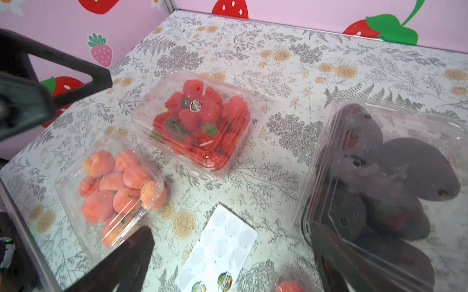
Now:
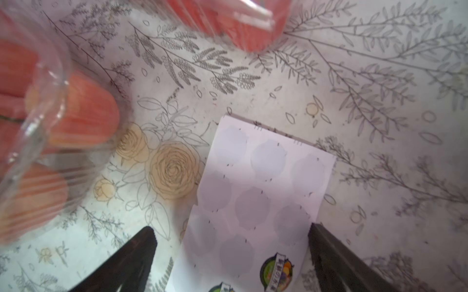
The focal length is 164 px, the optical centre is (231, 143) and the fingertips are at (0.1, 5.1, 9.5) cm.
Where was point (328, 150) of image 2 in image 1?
[245, 215]
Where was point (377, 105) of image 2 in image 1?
[262, 198]
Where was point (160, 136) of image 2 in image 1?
[181, 206]
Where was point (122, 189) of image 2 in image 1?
[160, 231]
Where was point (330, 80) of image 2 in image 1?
[246, 187]
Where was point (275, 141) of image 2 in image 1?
[225, 211]
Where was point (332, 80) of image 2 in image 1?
[247, 187]
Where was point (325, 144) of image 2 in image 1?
[243, 212]
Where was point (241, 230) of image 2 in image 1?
[214, 256]
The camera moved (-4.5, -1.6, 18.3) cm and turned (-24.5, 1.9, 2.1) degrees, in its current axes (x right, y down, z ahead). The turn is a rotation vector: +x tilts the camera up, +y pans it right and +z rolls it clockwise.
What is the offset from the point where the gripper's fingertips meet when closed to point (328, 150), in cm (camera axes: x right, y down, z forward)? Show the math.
In image 1: (245, 215)
Lens distortion: small
With the camera's turn undone = (245, 215) rotated by (24.5, -1.9, -2.1) degrees = (240, 140)
Disparity in x = 240 - 328 = -88 px
Pixels from centre = 240 - 231 = 9 px
Depth = (focal length × move right - pixels from centre × move ahead) / disparity = (164 × (-4.5) - 9 × 18.3) / (-88) = (-738 - 164.7) / (-88) = -902.7 / (-88) = 10.3 cm
Right of the camera = (x - centre x) × depth / focal length = (328 - 231) × 10.3 / 164 = 6.1 cm
Down from the camera = (y - centre y) × depth / focal length = (150 - 143) × 10.3 / 164 = 0.4 cm
Offset = (right, down, depth) - fingertips = (6.1, 0.4, 10.3) - (0.1, 5.1, 9.5) = (6.0, -4.7, 0.8) cm
Between the fingers? no
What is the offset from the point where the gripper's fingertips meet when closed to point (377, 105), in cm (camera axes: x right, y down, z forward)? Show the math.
In image 1: (262, 198)
Lens distortion: small
With the camera's turn undone = (262, 198) rotated by (24.5, -1.9, -2.1) degrees = (256, 125)
Disparity in x = 256 - 377 = -121 px
Pixels from centre = 256 - 231 = 25 px
Depth = (focal length × move right - pixels from centre × move ahead) / disparity = (164 × (-4.5) - 25 × 18.3) / (-121) = (-738 - 457.5) / (-121) = -1195.5 / (-121) = 9.9 cm
Right of the camera ≈ 8.9 cm
Down from the camera ≈ -2.1 cm
Offset = (right, down, depth) - fingertips = (8.9, -2.1, 9.9) - (0.1, 5.1, 9.5) = (8.8, -7.2, 0.4) cm
Between the fingers? no
